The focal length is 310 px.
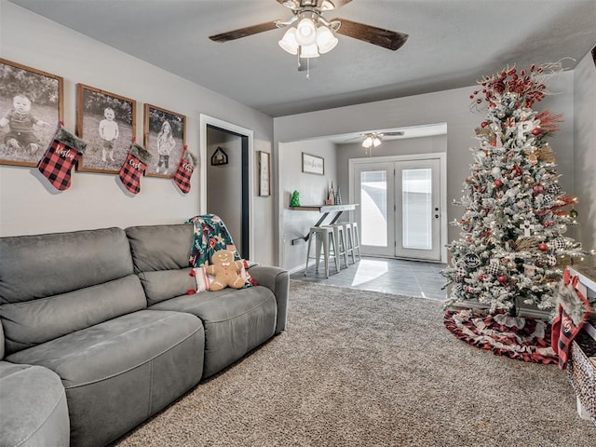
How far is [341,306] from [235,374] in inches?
64.2

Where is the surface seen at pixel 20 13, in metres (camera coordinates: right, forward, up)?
(-1.81, 2.04, 1.36)

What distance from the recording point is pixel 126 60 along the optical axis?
2.69m

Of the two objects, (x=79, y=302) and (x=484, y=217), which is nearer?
(x=79, y=302)

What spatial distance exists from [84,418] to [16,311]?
2.43 feet

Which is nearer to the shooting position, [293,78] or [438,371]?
[438,371]

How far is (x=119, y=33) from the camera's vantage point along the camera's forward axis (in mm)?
2361

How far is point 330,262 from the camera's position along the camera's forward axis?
19.7 feet

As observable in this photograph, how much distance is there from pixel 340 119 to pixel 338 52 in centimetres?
153

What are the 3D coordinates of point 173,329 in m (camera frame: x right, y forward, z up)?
(-0.71, 1.79, -0.60)

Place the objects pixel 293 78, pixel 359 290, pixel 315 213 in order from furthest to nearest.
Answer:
pixel 315 213 → pixel 359 290 → pixel 293 78

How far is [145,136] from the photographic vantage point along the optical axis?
9.30ft

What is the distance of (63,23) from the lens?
224 cm

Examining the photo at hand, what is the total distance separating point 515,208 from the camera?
99.7 inches

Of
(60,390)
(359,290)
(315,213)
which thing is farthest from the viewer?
(315,213)

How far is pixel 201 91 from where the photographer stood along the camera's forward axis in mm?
3457

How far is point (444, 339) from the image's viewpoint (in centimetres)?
264

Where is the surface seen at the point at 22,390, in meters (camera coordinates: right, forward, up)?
(-1.00, 1.14, -0.61)

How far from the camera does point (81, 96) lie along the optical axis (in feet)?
7.72

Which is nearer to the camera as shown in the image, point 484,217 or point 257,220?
point 484,217

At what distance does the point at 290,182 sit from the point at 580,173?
11.7 ft

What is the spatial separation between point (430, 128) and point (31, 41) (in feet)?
17.0

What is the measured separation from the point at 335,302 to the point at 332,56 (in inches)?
99.4
